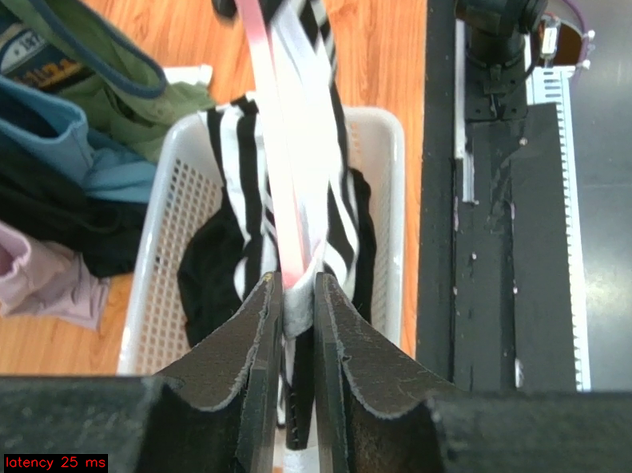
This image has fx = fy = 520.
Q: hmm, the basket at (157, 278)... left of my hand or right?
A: left
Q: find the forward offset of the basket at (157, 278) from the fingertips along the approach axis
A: 8.7in
